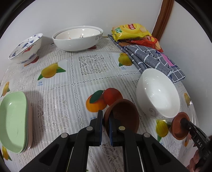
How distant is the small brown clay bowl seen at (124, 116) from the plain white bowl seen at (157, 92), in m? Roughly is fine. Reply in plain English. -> Going straight from the plain white bowl seen at (157, 92) to the small brown clay bowl seen at (124, 116) covers 0.13 metres.
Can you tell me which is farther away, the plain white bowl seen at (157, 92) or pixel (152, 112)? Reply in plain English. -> Looking at the plain white bowl seen at (157, 92) and pixel (152, 112), the one further back is the plain white bowl seen at (157, 92).
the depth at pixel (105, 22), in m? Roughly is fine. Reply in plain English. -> Pixel (105, 22) is at a depth of 0.31 metres.
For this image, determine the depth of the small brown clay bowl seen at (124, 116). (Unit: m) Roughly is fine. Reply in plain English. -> The small brown clay bowl seen at (124, 116) has a depth from the camera of 0.13 metres.
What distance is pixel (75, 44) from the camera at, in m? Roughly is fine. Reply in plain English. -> In camera coordinates, pixel (75, 44) has a depth of 0.21 metres.
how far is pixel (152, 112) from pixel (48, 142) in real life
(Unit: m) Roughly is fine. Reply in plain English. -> Pixel (48, 142) and pixel (152, 112) sit about 0.21 metres from each other.
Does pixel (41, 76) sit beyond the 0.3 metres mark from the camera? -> nope
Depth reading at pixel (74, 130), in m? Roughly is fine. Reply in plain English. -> Along the camera's viewing axis, pixel (74, 130) is 0.13 metres out.
